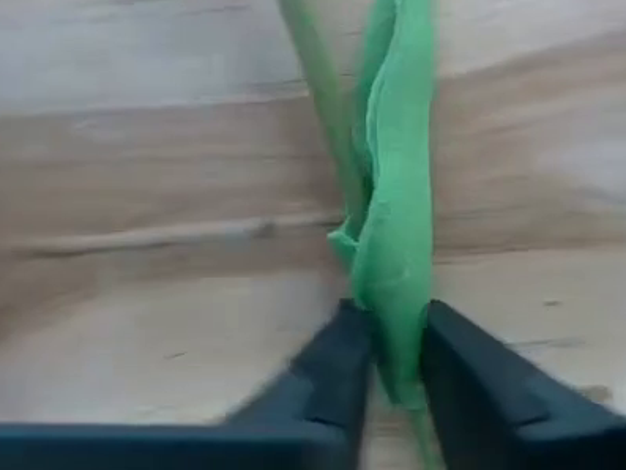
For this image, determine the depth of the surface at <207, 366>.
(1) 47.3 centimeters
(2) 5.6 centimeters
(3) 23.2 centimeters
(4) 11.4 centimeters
4
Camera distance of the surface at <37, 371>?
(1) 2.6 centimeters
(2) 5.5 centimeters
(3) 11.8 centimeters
3
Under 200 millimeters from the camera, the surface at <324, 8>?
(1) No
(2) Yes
2
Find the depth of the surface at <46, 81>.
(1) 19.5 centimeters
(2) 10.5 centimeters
2
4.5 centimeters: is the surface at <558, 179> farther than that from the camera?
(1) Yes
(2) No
1
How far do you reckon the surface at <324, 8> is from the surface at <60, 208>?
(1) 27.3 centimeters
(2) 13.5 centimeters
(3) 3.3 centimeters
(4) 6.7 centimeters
4
